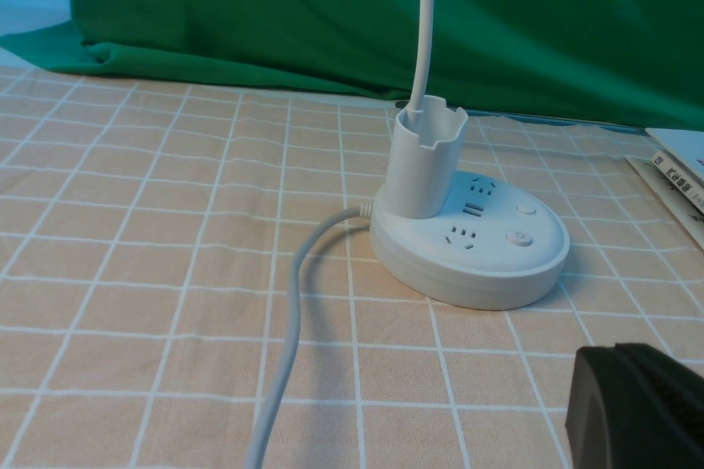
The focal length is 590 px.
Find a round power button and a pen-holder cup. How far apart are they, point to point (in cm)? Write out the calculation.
Round power button: at (518, 239), depth ≈ 36.5 cm
Pen-holder cup: at (423, 156), depth ≈ 34.2 cm
Offset across the image ≈ 7.7 cm
Depth offset = 36.5 - 34.2 = 2.3 cm
Straight-line distance = √(offset across the image² + depth offset²) = √(7.7² + 2.3²) = 8.0 cm
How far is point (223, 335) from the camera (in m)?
0.310
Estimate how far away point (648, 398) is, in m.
0.097
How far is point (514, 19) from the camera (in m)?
0.566
